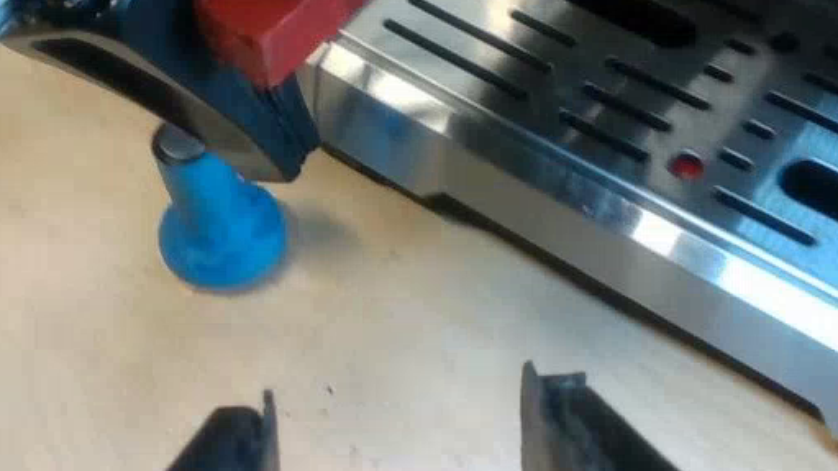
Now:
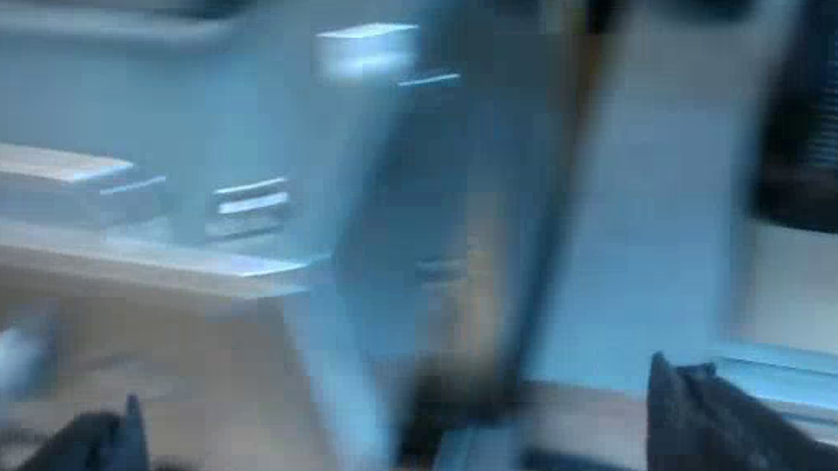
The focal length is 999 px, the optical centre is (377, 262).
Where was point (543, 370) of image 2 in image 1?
out of view
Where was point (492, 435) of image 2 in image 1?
out of view
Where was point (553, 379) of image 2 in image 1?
out of view
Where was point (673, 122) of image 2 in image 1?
out of view
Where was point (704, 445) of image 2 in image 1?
on the gripper
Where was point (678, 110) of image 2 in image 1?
out of view
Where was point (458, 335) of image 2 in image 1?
out of view
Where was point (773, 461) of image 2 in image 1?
on the gripper
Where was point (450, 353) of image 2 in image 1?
out of view
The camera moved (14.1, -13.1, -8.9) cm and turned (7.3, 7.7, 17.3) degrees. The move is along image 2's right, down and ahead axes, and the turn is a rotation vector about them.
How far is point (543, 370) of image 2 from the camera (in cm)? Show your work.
Match in image 1: out of view, so can't triangulate
Depth ≈ 44.3 cm
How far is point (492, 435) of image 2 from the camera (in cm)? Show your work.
Match in image 1: out of view, so can't triangulate
Depth ≈ 44.4 cm
